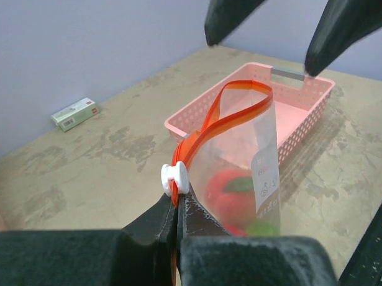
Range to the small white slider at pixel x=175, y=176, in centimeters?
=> 11.0
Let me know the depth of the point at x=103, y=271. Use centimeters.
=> 3.0
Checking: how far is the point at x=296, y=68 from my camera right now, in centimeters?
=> 70.6
